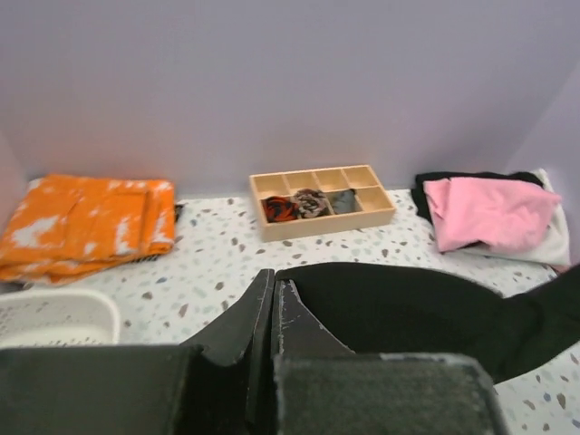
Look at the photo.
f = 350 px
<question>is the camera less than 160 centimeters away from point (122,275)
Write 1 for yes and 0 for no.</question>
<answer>1</answer>
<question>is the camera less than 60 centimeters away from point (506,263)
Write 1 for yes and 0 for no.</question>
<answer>0</answer>
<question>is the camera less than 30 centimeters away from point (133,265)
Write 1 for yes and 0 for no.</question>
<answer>0</answer>
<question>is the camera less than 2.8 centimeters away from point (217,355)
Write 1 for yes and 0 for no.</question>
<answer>0</answer>
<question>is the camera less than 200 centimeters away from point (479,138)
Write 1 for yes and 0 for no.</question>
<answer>1</answer>
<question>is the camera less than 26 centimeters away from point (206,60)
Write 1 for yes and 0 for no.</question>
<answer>0</answer>
